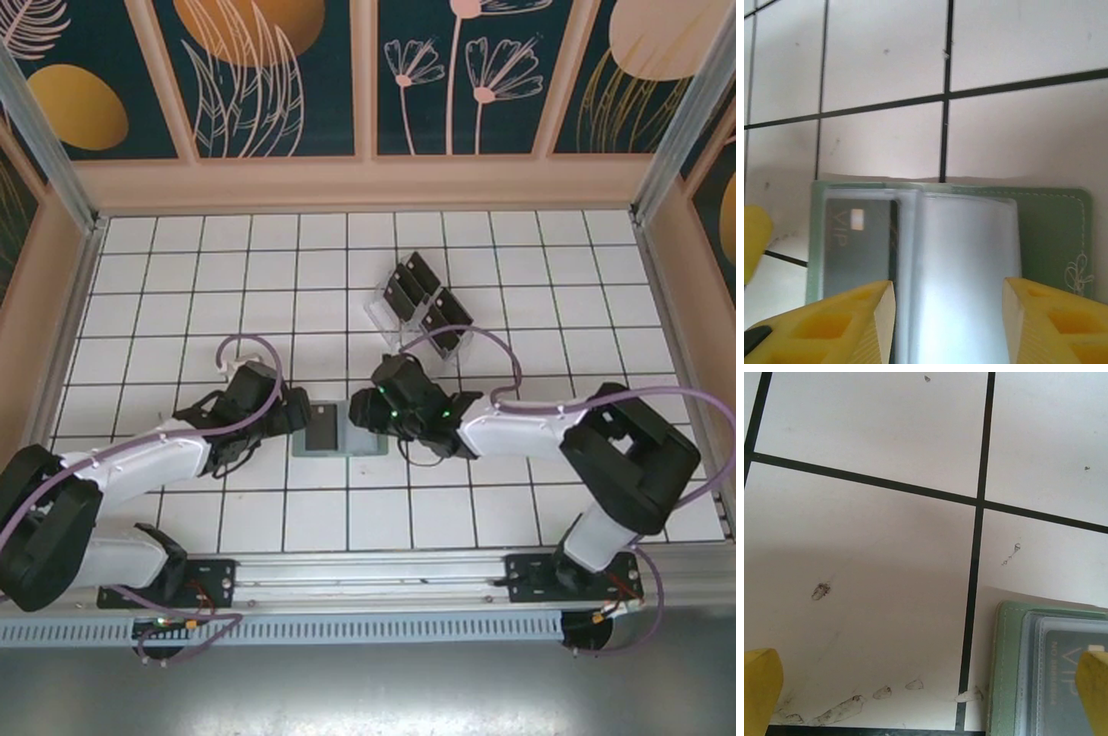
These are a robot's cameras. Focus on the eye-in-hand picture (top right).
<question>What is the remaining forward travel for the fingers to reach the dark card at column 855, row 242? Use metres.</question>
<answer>0.062 metres</answer>
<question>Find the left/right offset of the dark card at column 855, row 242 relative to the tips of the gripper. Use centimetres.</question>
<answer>left 4.8 centimetres</answer>
